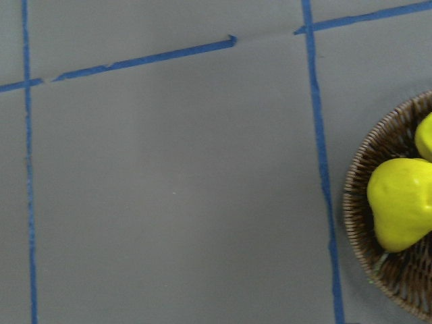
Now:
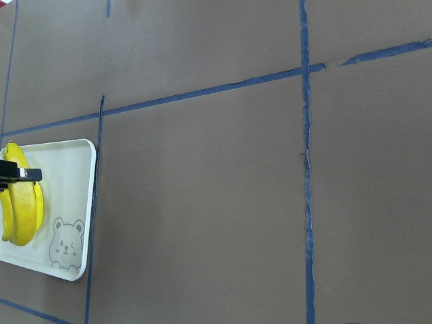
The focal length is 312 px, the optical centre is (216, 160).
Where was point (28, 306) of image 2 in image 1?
out of view
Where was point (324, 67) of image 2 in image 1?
[41, 82]
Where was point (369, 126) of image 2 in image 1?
[72, 133]
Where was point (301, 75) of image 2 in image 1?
[24, 89]
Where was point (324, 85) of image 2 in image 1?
[41, 98]
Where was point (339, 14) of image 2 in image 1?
[51, 36]
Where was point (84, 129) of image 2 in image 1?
out of view
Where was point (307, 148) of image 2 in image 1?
[29, 153]
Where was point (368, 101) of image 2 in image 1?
[71, 113]
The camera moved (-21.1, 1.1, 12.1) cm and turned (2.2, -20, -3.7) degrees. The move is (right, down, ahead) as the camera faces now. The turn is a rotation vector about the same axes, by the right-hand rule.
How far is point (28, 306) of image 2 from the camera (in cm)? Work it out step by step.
Same point in image 1: out of view, so can't triangulate
Depth by eye ≈ 65.9 cm
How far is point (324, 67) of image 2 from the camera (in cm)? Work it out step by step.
Same point in image 1: (41, 82)
Lens distortion: small
Without the rotation = (41, 82) rotated by (-2.2, 20, 3.7) degrees = (170, 96)
Parallax in x = 170 - 324 = -154 px
Pixels from centre = 170 - 216 = -46 px
Depth = (focal length · move right - pixels from centre · move ahead) / parallax = (312 · (-21.1) - (-46) · 12.1) / (-154) = (-6583.2 - (-556.6)) / (-154) = -6026.6 / (-154) = 39.1 cm
